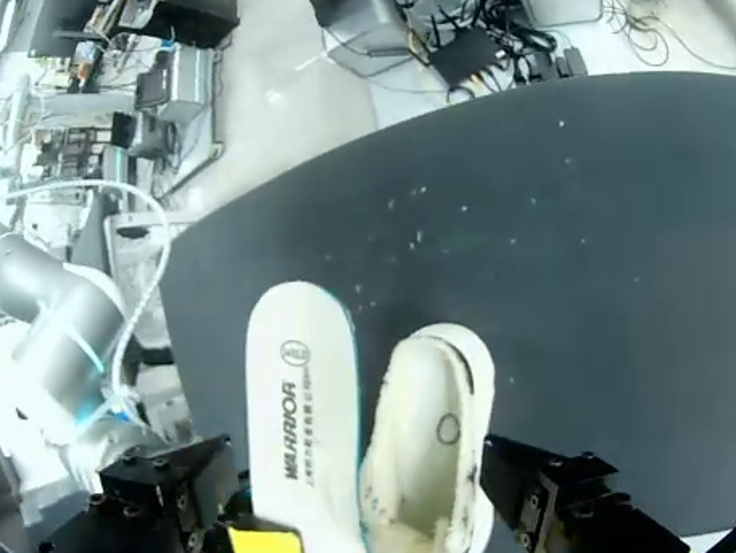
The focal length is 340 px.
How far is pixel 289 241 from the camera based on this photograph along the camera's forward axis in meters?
0.359

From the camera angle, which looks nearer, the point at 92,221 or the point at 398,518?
the point at 398,518

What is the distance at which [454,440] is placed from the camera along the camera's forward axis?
0.245m

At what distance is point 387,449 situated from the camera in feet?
0.785

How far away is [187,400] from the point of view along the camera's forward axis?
58.2 cm

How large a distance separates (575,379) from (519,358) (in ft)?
0.159

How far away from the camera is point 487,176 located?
0.783 ft

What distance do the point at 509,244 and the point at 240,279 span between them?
1.060 feet

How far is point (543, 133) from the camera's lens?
0.210 m

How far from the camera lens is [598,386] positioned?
0.200 m

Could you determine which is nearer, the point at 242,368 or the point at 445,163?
the point at 445,163

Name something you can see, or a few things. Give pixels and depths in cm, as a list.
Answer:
- shoe [430, 461]: 26.4 cm
- insole [300, 444]: 14.3 cm

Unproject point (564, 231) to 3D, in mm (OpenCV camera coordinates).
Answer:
(138, -36, 211)

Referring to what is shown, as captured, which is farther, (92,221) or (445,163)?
(92,221)

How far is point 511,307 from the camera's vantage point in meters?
0.237

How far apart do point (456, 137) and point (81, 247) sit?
68.67 inches

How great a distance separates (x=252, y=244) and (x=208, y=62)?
1862 millimetres

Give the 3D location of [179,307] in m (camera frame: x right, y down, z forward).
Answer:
(-0.335, 0.046, 0.541)
